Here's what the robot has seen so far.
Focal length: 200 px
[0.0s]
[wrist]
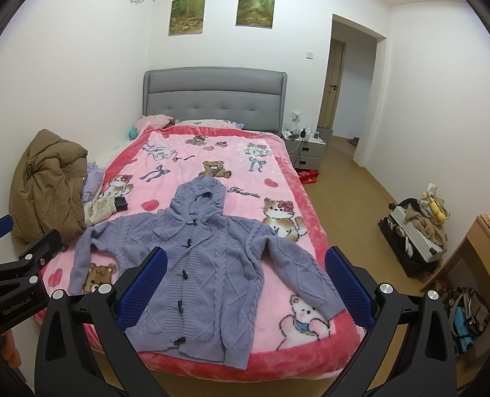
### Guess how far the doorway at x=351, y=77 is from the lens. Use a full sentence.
The doorway at x=351, y=77 lies at roughly 3.00m from the camera.

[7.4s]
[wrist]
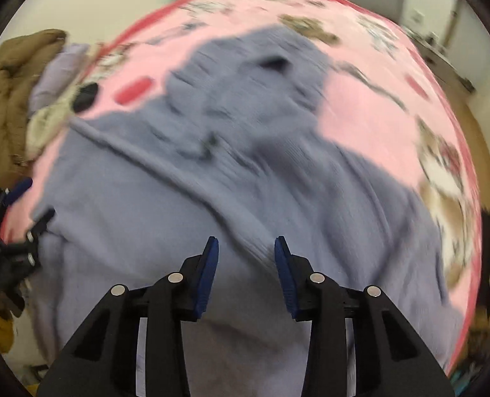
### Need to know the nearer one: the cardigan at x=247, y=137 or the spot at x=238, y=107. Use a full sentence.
Looking at the cardigan at x=247, y=137 and the spot at x=238, y=107, the camera sits closer to the cardigan at x=247, y=137.

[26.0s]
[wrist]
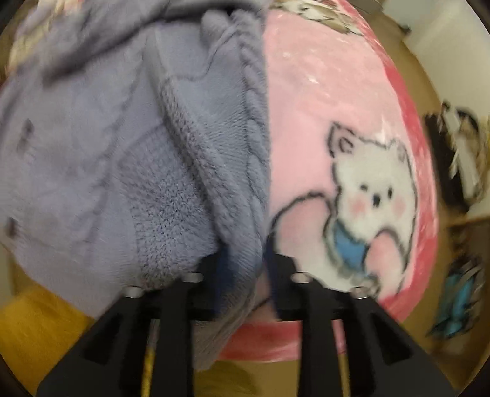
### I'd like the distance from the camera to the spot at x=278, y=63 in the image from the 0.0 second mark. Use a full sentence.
Along the camera's viewing axis, the spot at x=278, y=63 in the image from the 0.0 second mark is 1.77m out.

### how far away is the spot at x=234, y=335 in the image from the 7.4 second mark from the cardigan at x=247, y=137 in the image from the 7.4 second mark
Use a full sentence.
The cardigan at x=247, y=137 in the image from the 7.4 second mark and the spot at x=234, y=335 in the image from the 7.4 second mark sit about 0.19m from each other.

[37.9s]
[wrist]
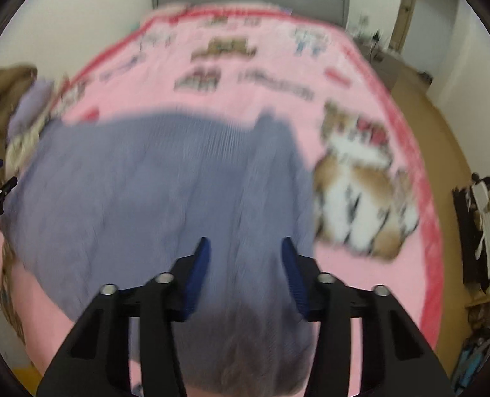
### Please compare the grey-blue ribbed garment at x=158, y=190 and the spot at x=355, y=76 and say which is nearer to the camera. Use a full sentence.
Checking the grey-blue ribbed garment at x=158, y=190 against the spot at x=355, y=76, the one with less depth is the grey-blue ribbed garment at x=158, y=190.

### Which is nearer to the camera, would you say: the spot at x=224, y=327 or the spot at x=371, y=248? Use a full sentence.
Of the spot at x=224, y=327 and the spot at x=371, y=248, the one in front from the camera's view is the spot at x=224, y=327.

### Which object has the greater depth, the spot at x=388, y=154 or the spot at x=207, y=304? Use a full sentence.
Of the spot at x=388, y=154 and the spot at x=207, y=304, the one sitting further away is the spot at x=388, y=154.

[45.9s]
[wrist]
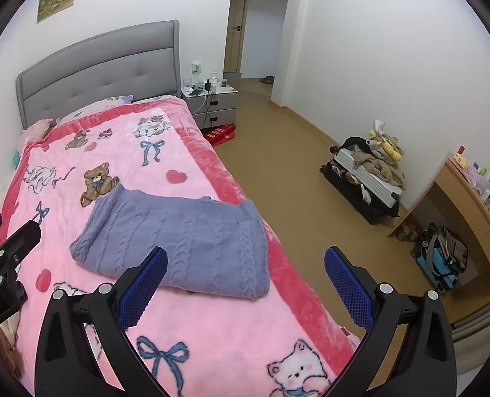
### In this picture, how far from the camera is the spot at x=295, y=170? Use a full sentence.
The spot at x=295, y=170 lies at roughly 1.56m from the camera.

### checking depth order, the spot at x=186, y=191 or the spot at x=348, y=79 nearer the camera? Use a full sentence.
Looking at the spot at x=186, y=191 and the spot at x=348, y=79, what sits nearer the lens is the spot at x=186, y=191.

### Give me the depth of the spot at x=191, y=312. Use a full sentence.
The spot at x=191, y=312 lies at roughly 0.38m from the camera.

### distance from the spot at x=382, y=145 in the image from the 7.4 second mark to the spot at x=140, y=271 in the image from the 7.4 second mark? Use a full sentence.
Going straight from the spot at x=382, y=145 in the image from the 7.4 second mark to the spot at x=140, y=271 in the image from the 7.4 second mark covers 0.32m.

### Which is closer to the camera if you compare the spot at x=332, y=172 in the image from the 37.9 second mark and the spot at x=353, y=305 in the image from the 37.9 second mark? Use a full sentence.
Of the spot at x=332, y=172 in the image from the 37.9 second mark and the spot at x=353, y=305 in the image from the 37.9 second mark, the shallower in depth is the spot at x=353, y=305 in the image from the 37.9 second mark.

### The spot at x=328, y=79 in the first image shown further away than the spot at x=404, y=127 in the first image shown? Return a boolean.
true

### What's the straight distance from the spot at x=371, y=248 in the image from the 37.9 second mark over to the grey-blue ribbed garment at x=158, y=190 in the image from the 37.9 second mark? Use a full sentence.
Measured point to point, the spot at x=371, y=248 in the image from the 37.9 second mark and the grey-blue ribbed garment at x=158, y=190 in the image from the 37.9 second mark are 0.26m apart.

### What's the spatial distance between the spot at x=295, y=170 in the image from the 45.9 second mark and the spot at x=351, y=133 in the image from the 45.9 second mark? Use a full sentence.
The spot at x=295, y=170 in the image from the 45.9 second mark and the spot at x=351, y=133 in the image from the 45.9 second mark are 0.79m apart.

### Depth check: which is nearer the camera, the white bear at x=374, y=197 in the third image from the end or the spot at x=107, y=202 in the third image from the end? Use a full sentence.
Between the white bear at x=374, y=197 in the third image from the end and the spot at x=107, y=202 in the third image from the end, the one closer to the camera is the spot at x=107, y=202 in the third image from the end.

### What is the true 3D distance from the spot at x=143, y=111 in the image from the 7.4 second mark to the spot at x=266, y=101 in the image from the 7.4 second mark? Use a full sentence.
As the crow flies, the spot at x=143, y=111 in the image from the 7.4 second mark to the spot at x=266, y=101 in the image from the 7.4 second mark is 0.16m.

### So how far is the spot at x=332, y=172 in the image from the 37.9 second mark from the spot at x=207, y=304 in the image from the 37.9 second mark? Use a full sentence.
The spot at x=332, y=172 in the image from the 37.9 second mark and the spot at x=207, y=304 in the image from the 37.9 second mark are 0.22m apart.

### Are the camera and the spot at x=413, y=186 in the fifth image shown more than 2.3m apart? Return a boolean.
false

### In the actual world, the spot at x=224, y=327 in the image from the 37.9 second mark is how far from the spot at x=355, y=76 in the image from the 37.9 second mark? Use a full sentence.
The distance separating the spot at x=224, y=327 in the image from the 37.9 second mark and the spot at x=355, y=76 in the image from the 37.9 second mark is roughly 0.62m.

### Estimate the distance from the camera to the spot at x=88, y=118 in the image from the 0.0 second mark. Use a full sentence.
The distance from the camera to the spot at x=88, y=118 in the image from the 0.0 second mark is 0.97m.

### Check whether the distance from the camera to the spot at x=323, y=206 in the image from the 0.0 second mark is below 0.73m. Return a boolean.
false

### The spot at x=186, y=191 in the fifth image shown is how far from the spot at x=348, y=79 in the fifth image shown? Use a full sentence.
From the spot at x=348, y=79 in the fifth image shown to the spot at x=186, y=191 in the fifth image shown it is 1.84m.

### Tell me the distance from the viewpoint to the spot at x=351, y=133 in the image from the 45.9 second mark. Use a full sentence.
From where the picture was taken, the spot at x=351, y=133 in the image from the 45.9 second mark is about 1.69m away.

